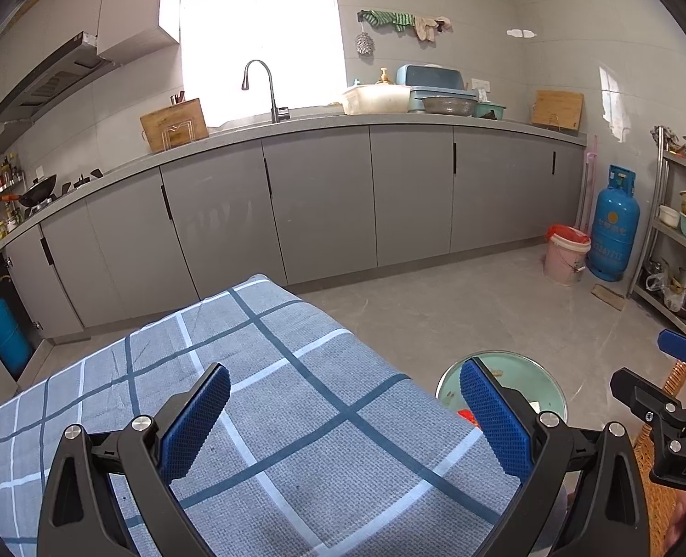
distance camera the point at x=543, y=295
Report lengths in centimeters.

113.8 cm.

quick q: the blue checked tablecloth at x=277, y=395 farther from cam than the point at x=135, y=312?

No.

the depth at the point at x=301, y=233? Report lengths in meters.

1.168 m.

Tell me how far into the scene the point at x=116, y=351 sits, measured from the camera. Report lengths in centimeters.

33.5 cm.

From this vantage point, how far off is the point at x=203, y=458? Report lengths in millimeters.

210 mm.

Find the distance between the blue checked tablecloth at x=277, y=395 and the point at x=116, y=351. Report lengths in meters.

0.297 m.

